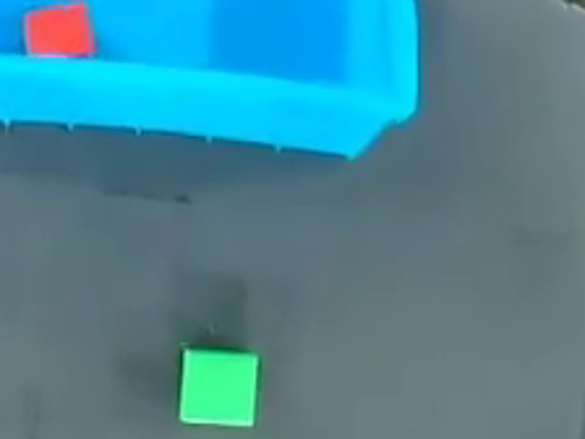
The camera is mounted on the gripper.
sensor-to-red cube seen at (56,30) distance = 23 cm.
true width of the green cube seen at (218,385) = 3 cm.
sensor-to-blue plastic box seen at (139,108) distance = 23 cm.
